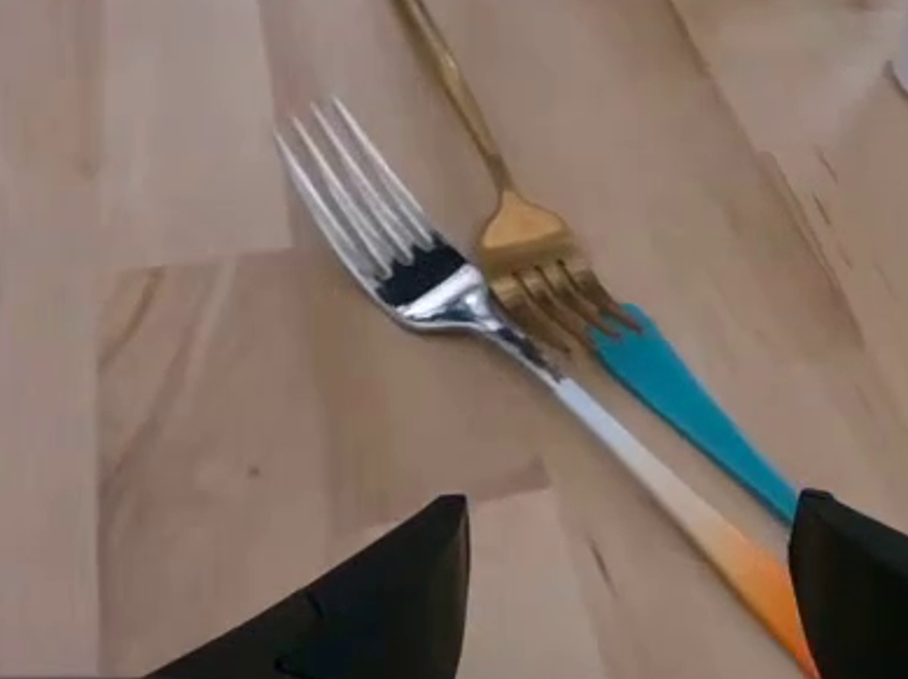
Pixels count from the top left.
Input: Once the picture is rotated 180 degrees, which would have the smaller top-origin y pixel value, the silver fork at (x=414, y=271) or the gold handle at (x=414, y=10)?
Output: the silver fork
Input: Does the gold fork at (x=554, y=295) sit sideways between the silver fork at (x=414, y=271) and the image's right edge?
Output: yes
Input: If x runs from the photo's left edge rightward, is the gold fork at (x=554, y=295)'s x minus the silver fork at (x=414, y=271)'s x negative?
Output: no
